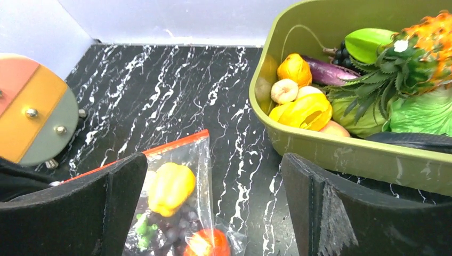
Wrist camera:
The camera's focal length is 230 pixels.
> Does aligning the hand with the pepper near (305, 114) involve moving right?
yes
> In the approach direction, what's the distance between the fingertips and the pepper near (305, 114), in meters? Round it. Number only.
0.15
